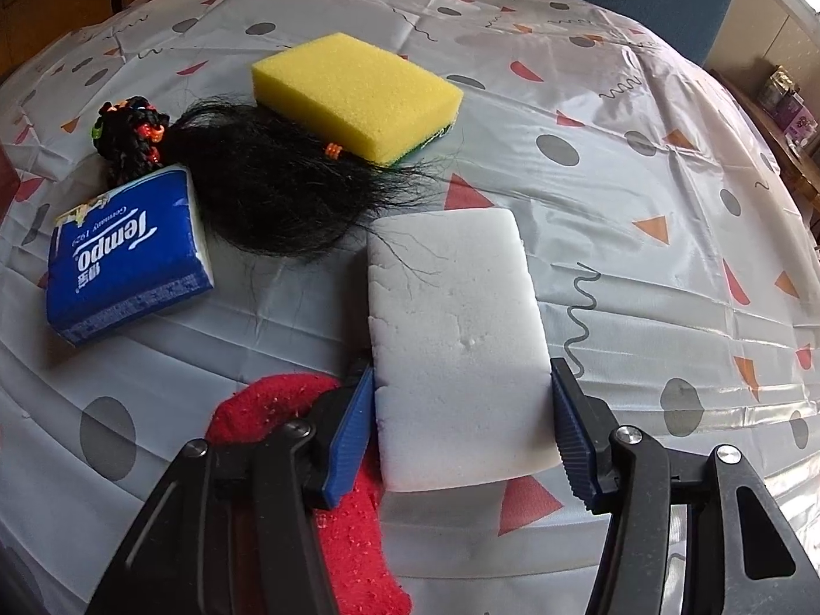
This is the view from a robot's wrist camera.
<question>If this scene were split into depth-ordered layers for compositing, would the layer for the red sock located at (349, 560) sit below the layer for the yellow sponge?</question>
<answer>no</answer>
<question>Would a depth camera at this viewpoint give the yellow sponge a greater depth reading than the white foam block located at (463, 399)?</question>
<answer>yes</answer>
<question>Scanning the photo bottom row first and moving up, which gets encountered later, the yellow sponge or the red sock located at (349, 560)?</question>
<answer>the yellow sponge</answer>
<question>After exchanging the positions of the white foam block located at (463, 399) and the red sock located at (349, 560), would the camera see the red sock located at (349, 560) as the nearer of the two?</question>
<answer>no</answer>
<question>If the image were rotated a full 360 degrees, which side would the patterned plastic cloth located at (687, 302) be on, right or left?</question>
<answer>right</answer>
<question>If rows were numbered upward starting from the bottom edge, which of the white foam block located at (463, 399) or the yellow sponge would be in a lower-numbered row?</question>
<answer>the white foam block</answer>
